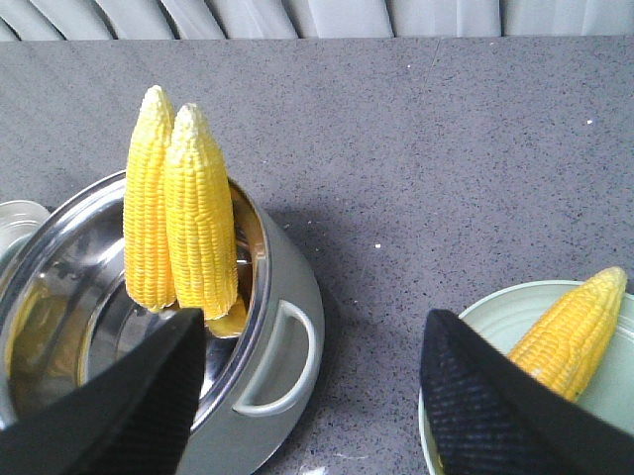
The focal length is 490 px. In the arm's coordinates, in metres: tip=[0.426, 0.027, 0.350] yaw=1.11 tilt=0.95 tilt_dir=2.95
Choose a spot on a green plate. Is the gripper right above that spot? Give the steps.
Green plate: at (505, 314)
Going straight down, the gripper lands at: (444, 458)
Error right in the picture ≈ 0.058 m
Error up in the picture ≈ 0.096 m
Picture right, in the arm's axes = (cos(yaw), sin(yaw)) = (cos(1.11), sin(1.11)) = (0.445, 0.896)
Picture up, in the arm's axes = (-sin(yaw), cos(yaw)) = (-0.896, 0.445)
Move = error right * picture right + error up * picture up = 0.058 * (0.445, 0.896) + 0.096 * (-0.896, 0.445) = (-0.060, 0.095) m
New position = tip + move = (0.426, 0.027) + (-0.060, 0.095) = (0.366, 0.122) m
Distance to move = sqrt((-0.060)^2 + 0.095^2) = 0.112 m
Lined up (within 0.02 m)? 0.112 >= 0.02, so no
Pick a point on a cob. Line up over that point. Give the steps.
Cob: at (562, 348)
Going straight down, the gripper lands at: (444, 458)
Error right in the picture ≈ 0.086 m
Error up in the picture ≈ 0.057 m
Picture right, in the arm's axes = (cos(yaw), sin(yaw)) = (cos(1.11), sin(1.11)) = (0.445, 0.896)
Picture up, in the arm's axes = (-sin(yaw), cos(yaw)) = (-0.896, 0.445)
Move = error right * picture right + error up * picture up = 0.086 * (0.445, 0.896) + 0.057 * (-0.896, 0.445) = (-0.013, 0.102) m
New position = tip + move = (0.426, 0.027) + (-0.013, 0.102) = (0.413, 0.129) m
Distance to move = sqrt((-0.013)^2 + 0.102^2) = 0.103 m
Already lined up (within 0.02 m)? 0.103 >= 0.02, so no
